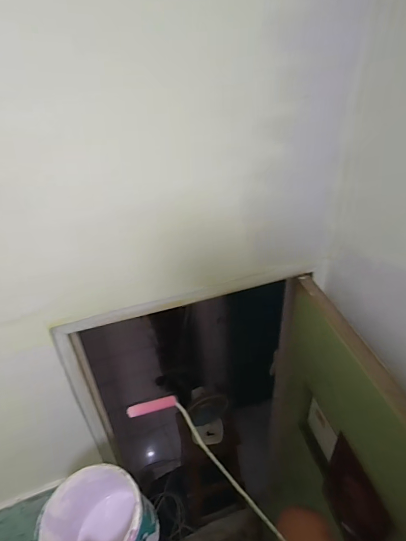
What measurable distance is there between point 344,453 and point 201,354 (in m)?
1.889

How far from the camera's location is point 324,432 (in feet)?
3.243

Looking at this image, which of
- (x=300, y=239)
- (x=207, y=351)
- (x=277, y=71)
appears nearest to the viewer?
(x=277, y=71)

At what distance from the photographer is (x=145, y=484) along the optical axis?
7.919ft

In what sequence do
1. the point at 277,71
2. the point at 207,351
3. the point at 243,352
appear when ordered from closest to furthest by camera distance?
the point at 277,71 → the point at 243,352 → the point at 207,351

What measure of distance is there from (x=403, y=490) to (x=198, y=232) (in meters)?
0.692

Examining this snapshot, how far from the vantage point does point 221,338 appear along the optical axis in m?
2.409

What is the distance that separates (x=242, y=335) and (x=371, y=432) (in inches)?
61.07

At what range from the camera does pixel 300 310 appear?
3.073ft

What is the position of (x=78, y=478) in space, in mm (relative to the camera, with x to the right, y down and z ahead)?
(-224, 377, 622)

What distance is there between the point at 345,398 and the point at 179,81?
31.17 inches

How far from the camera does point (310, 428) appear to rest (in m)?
1.069

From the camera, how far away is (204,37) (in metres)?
0.816

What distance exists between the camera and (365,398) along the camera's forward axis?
2.224ft

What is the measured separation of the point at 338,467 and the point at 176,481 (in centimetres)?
187.0

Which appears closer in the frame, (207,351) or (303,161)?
(303,161)

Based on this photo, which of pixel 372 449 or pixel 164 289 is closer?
pixel 372 449

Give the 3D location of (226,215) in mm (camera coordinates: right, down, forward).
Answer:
(60, -128, 878)

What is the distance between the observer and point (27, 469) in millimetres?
942

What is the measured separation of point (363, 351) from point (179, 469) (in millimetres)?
2129

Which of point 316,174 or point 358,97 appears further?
point 316,174

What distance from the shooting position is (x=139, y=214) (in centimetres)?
88.2

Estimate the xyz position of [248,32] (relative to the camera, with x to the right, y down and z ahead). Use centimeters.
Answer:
(9.5, -47.9, 78.2)
